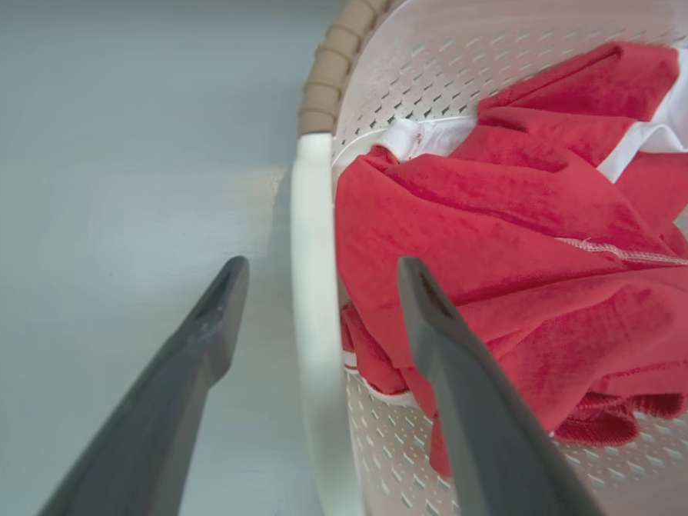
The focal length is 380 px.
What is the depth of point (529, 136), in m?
0.176
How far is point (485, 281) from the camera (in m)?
0.162
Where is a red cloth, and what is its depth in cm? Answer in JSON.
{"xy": [592, 317], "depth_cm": 15.0}
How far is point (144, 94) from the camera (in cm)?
23.3
